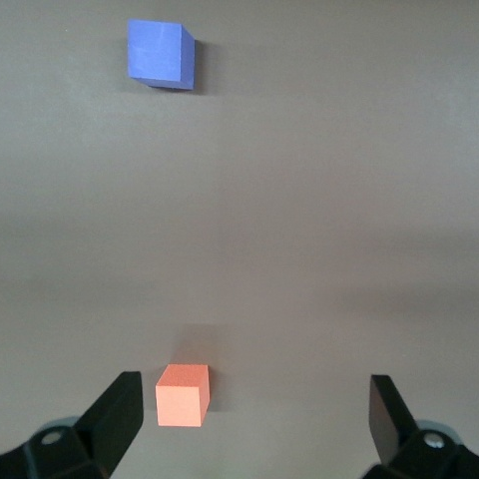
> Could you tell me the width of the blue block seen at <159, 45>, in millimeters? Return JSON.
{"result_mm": 75}
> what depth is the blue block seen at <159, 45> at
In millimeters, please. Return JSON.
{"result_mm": 425}
